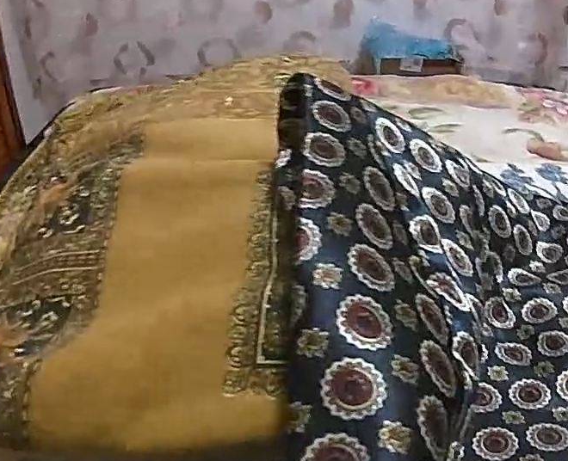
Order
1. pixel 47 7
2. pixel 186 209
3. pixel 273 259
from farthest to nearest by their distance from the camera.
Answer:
pixel 47 7
pixel 186 209
pixel 273 259

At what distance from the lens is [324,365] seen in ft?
0.40

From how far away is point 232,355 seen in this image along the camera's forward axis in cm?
14.2

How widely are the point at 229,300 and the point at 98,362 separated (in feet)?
0.14

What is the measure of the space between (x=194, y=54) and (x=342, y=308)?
1922mm

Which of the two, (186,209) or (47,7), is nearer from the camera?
(186,209)

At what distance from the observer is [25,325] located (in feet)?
0.52

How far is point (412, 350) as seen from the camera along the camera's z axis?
13.3 centimetres

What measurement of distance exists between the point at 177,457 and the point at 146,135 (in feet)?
0.53

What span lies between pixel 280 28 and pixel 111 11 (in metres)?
0.63

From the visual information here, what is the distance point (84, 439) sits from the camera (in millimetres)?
131

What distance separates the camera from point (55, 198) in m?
0.22

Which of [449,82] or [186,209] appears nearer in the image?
[186,209]

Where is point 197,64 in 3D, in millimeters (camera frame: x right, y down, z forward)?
(-334, -629, 1916)

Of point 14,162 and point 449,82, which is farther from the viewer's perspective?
point 449,82

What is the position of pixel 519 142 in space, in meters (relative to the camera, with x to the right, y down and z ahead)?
(0.492, -0.208, 1.055)

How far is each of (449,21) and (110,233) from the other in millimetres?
1951

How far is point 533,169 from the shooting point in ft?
1.13

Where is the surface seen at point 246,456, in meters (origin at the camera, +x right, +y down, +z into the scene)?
(-0.011, 0.058, 0.130)

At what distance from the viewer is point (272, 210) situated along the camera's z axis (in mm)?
185

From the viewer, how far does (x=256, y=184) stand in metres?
0.20

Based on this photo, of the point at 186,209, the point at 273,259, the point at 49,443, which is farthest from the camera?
the point at 186,209

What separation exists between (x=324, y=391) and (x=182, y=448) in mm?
42
